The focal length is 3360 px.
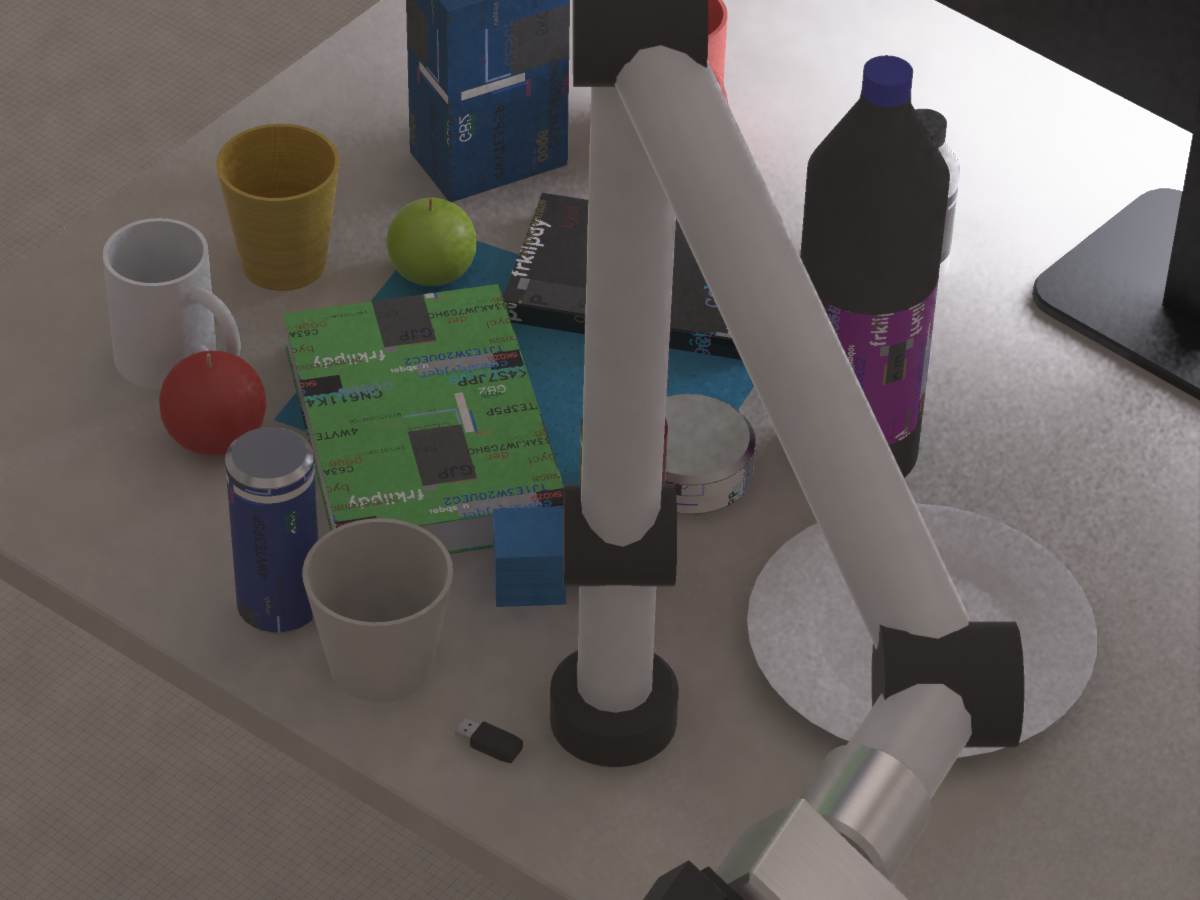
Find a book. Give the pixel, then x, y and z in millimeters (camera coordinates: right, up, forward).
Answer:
[422,413], at (-116, 24, 2195)

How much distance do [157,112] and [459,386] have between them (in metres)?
1.504

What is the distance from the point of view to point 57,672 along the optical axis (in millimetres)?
3037

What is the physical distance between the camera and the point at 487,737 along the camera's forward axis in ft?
6.623

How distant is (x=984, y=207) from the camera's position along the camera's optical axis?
2.407 metres

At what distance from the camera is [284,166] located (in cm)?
233.2

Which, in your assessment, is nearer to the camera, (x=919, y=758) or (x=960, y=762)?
(x=919, y=758)

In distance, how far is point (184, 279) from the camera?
7.198 ft

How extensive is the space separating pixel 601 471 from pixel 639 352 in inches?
4.08

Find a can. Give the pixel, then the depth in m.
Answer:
(707, 453), 2.165 m

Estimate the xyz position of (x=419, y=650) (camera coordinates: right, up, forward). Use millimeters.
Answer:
(-109, -121, 2023)

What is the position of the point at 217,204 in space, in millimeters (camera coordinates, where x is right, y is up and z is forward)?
(-273, 175, 2393)

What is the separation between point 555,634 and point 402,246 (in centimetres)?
34.3

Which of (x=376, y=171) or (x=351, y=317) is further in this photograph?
(x=376, y=171)

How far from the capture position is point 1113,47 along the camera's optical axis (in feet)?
7.415

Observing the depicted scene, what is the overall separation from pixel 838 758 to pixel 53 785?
1.562 m

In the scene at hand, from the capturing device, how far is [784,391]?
1.573 metres

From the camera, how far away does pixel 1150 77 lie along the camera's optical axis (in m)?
2.251
